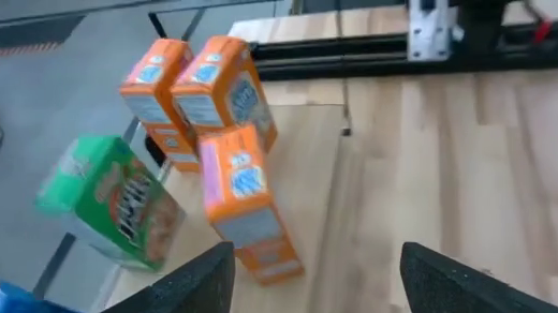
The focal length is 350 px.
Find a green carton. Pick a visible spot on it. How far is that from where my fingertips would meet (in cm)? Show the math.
Where the fingertips would meet: at (319, 257), depth ≈ 11.0 cm
Green carton: at (114, 202), depth ≈ 27.9 cm
Ahead = object depth - fingertip depth = 27.9 - 11.0 = 16.9 cm
Right of the fingertips ≈ -15.0 cm
Down from the fingertips ≈ -1.4 cm
Total distance = √(ahead² + right² + down²) = √(16.9² + (-15.0)² + (-1.4)²) = 22.6 cm
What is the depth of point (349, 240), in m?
0.364
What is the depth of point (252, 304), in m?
0.302
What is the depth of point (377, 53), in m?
0.509
